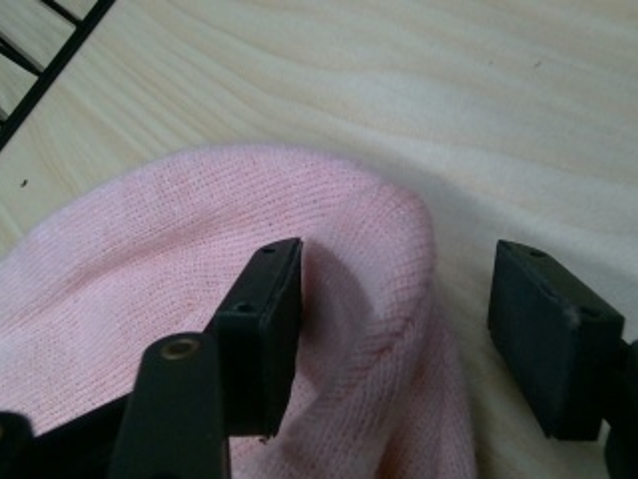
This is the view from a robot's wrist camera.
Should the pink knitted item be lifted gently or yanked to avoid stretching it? Gently
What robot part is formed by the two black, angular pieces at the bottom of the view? Gripper
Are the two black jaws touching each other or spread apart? The two black jaws are spread apart.
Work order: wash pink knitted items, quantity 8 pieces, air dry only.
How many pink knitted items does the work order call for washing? The work order calls for washing 8 pieces.
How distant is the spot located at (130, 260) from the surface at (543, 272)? about 9.8 centimetres
